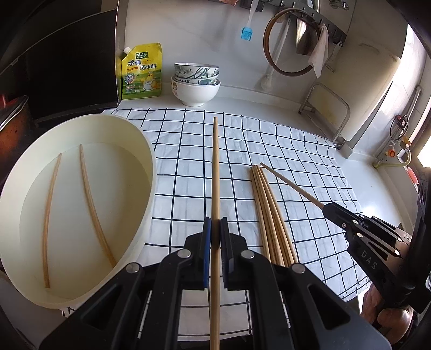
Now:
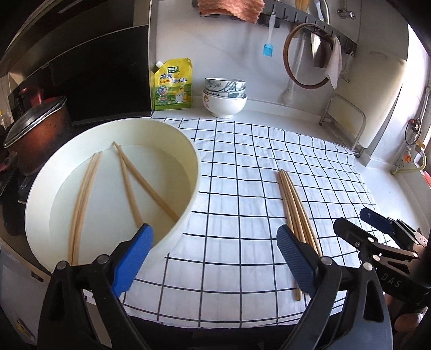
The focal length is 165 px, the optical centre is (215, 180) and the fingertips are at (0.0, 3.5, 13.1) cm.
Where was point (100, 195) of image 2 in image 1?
[62, 203]
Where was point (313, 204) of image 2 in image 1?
[289, 204]
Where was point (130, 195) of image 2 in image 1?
[90, 201]
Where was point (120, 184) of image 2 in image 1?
[80, 190]
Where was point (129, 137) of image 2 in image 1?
[90, 135]
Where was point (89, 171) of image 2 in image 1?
[54, 175]
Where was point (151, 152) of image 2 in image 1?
[111, 151]
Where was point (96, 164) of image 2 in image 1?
[57, 168]
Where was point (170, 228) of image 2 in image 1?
[129, 240]
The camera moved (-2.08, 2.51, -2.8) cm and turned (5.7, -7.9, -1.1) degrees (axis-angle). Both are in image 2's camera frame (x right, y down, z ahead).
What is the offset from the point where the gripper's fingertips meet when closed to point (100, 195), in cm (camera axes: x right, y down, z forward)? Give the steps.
Match in image 1: (62, 203)
Lens distortion: too large to triangulate
Depth by eye ~ 21.3 cm
Right of the camera ~ -18.1 cm
Down from the camera ~ 2.4 cm
Offset = (right, down, depth) - fingertips = (-18.1, 2.4, 21.3) - (0.0, 3.5, 13.1) = (-18.1, -1.1, 8.2) cm
Would the fingertips close on that exact spot? no
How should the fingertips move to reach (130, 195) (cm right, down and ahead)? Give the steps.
Match in image 1: (90, 201)
Lens distortion: too large to triangulate
Depth by eye ~ 21.8 cm
Right of the camera ~ -12.3 cm
Down from the camera ~ 2.1 cm
Offset = (right, down, depth) - fingertips = (-12.3, 2.1, 21.8) - (0.0, 3.5, 13.1) = (-12.3, -1.4, 8.7) cm
Would the fingertips close on that exact spot? no
